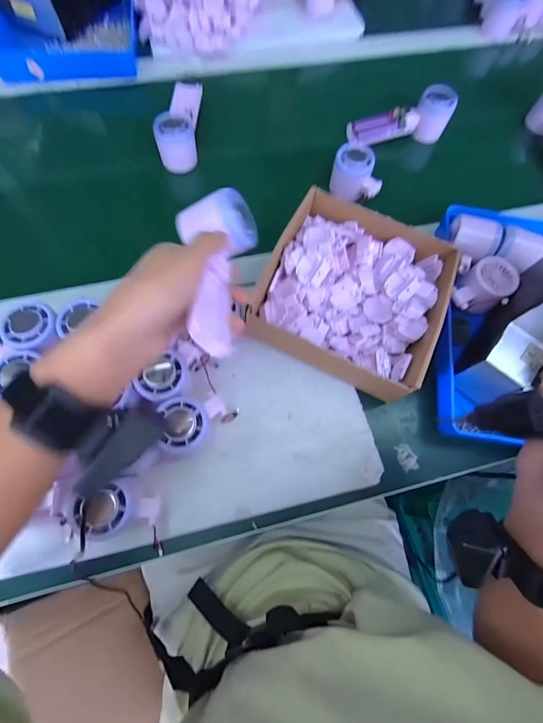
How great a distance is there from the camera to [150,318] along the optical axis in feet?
0.754

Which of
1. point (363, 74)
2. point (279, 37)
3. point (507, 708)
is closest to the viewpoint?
point (507, 708)

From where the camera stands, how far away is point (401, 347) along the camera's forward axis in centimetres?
40.6

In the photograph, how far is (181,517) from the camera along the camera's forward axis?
1.162 ft

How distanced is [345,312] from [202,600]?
384mm

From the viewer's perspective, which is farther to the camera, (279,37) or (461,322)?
(279,37)

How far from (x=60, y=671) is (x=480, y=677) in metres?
0.460

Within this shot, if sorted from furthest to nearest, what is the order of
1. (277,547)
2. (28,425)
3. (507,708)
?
(277,547), (507,708), (28,425)

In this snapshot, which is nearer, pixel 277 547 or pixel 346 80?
pixel 277 547

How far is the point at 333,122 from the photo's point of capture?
786 millimetres

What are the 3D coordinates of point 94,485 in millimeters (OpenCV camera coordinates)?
(-127, 89, 243)

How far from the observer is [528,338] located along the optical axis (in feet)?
1.147

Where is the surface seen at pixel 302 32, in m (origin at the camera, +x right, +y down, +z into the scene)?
(0.058, -0.613, 0.628)

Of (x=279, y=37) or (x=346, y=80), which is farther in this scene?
(x=346, y=80)

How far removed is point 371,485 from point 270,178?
758 millimetres

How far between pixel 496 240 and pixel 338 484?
36.2 cm

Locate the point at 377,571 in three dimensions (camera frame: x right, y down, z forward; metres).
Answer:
(0.139, 0.277, 0.444)

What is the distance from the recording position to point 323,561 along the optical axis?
1.406 ft

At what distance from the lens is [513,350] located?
0.353 metres

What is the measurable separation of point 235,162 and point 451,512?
847 mm

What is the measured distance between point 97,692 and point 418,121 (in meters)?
0.912

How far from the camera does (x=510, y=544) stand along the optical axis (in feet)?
0.826

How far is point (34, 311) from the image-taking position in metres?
0.362
